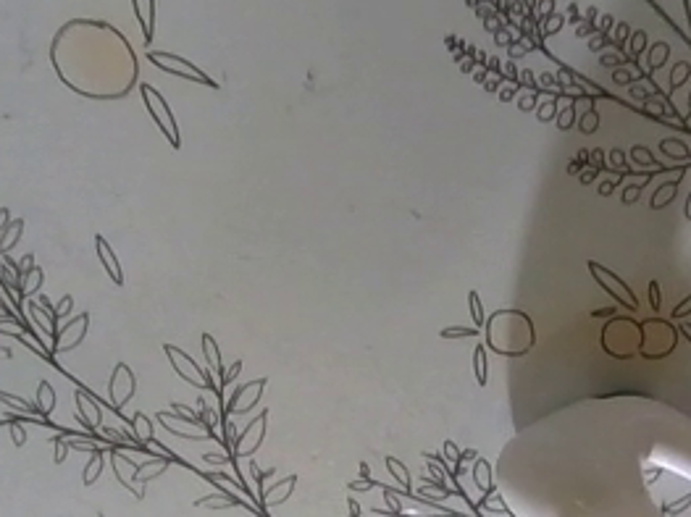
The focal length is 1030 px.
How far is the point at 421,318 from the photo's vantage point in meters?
0.115

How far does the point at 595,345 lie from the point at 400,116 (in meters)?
0.034

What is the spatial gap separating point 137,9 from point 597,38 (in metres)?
0.046

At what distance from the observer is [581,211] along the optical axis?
0.357 ft

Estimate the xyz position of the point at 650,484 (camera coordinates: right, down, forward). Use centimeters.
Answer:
(3.7, 2.7, 12.1)

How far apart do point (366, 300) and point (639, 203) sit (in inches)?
1.25

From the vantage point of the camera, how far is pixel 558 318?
11.4 cm

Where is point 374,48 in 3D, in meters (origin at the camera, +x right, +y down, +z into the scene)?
(0.003, -0.021, 0.104)

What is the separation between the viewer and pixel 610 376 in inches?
4.57

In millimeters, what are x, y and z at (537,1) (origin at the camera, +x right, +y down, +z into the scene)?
(19, -26, 101)

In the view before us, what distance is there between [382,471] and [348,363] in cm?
1.4

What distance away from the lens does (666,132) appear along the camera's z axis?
0.105 metres

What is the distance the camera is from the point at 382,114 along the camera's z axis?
107 millimetres

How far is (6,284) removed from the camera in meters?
0.116

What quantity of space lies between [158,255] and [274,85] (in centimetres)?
2.3

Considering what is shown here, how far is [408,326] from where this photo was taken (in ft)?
0.378

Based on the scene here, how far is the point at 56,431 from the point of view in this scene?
123mm
